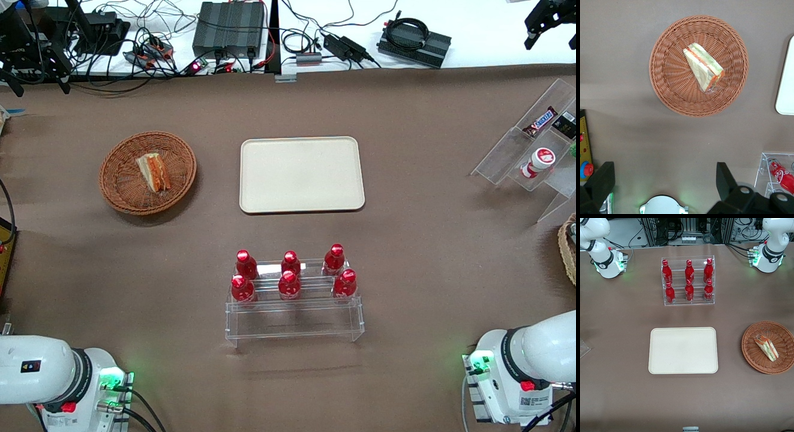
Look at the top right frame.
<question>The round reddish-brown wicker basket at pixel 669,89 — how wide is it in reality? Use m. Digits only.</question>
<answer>0.292</answer>
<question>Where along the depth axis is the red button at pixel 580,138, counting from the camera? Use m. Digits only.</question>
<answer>0.564</answer>
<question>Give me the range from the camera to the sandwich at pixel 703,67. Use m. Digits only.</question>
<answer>0.452</answer>
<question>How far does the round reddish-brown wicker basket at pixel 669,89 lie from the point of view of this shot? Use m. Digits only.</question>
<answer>0.567</answer>
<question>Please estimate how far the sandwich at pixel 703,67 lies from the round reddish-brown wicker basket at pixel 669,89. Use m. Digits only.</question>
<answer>0.156</answer>
